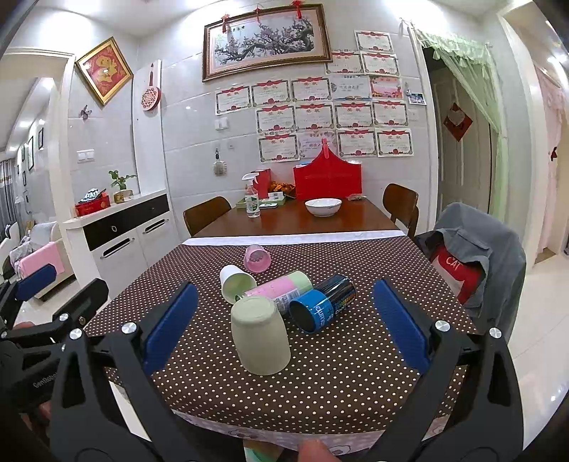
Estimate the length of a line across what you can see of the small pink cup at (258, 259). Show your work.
Actual span ≈ 6.9 cm
Edge pixels: (244, 256), (270, 262)
Apparent span = √((270 − 244)² + (262 − 256)²) = 27 px
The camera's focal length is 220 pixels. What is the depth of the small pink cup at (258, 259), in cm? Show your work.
Depth = focal length × actual span / apparent span = 220 × 6.9 / 27 = 56.2 cm
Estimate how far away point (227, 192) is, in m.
1.62
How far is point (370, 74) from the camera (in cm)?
122.6
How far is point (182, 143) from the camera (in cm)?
154.9
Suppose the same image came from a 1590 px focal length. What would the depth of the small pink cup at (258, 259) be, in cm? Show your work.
Depth = focal length × actual span / apparent span = 1590 × 6.9 / 27 = 406.3 cm
